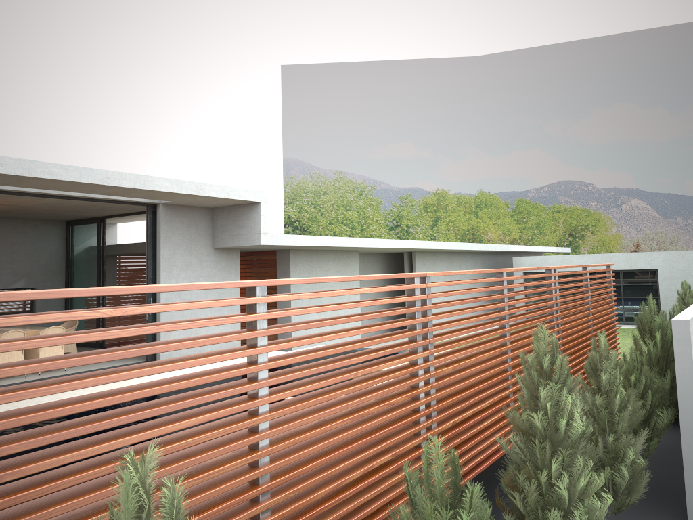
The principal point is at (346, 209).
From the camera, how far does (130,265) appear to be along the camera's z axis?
17.9 m

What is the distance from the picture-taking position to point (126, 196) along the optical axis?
11.2 meters

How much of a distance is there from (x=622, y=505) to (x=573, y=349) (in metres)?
2.53

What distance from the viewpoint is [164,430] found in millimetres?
2541

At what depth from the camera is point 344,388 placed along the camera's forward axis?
3667mm

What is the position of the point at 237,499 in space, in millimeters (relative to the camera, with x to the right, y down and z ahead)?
(-521, 1379, 2848)

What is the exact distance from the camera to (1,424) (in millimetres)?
2006

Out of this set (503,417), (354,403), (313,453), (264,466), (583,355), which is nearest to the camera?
(264,466)

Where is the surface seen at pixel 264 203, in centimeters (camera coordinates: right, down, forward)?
(-177, -14, 1295)

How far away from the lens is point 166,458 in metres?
2.66

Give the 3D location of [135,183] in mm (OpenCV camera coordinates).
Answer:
(-3622, -457, 10277)

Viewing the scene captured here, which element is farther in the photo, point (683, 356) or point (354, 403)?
point (683, 356)

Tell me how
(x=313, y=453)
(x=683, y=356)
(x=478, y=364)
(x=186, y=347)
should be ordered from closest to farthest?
(x=186, y=347), (x=313, y=453), (x=478, y=364), (x=683, y=356)

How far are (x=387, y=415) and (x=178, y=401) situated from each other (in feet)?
5.90

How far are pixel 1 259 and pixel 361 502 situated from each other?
44.7 feet

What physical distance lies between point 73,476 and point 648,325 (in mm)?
8636

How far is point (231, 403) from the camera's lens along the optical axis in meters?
2.97

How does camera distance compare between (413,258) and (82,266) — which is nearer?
(82,266)

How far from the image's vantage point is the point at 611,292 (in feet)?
34.6

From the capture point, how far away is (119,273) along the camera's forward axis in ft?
57.5

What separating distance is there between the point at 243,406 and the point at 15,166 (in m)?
7.28

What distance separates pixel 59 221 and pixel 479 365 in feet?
44.5

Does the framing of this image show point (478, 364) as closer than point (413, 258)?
Yes
